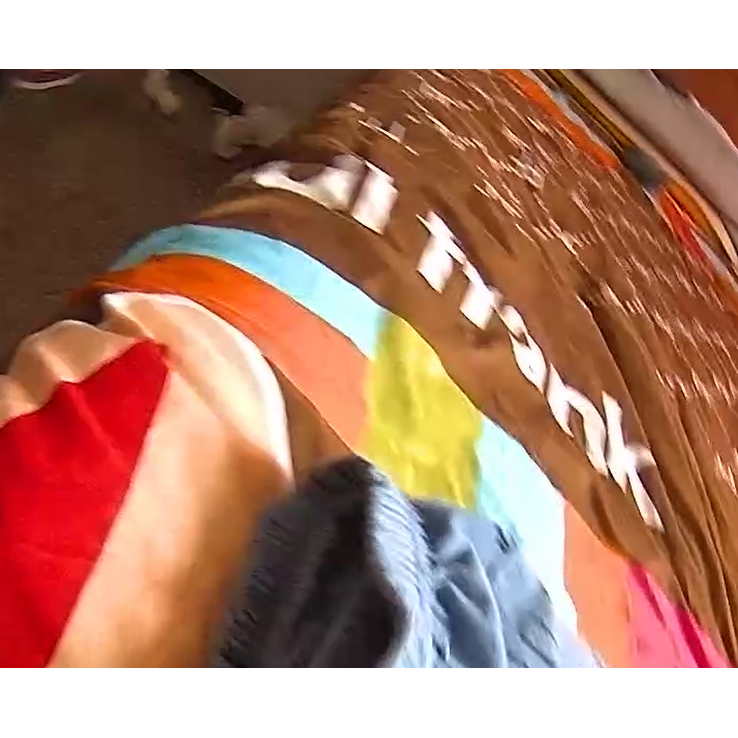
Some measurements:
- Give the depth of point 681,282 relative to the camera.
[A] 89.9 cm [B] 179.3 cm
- [A]
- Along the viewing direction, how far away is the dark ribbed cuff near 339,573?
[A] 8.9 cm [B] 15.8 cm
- [B]
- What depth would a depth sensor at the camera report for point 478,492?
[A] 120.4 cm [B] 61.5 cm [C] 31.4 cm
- [C]
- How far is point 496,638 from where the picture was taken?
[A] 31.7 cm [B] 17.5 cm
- [B]
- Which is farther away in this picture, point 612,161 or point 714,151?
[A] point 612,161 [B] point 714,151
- [B]
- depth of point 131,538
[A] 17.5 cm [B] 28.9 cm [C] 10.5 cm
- [A]
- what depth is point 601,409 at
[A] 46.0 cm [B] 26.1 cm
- [A]
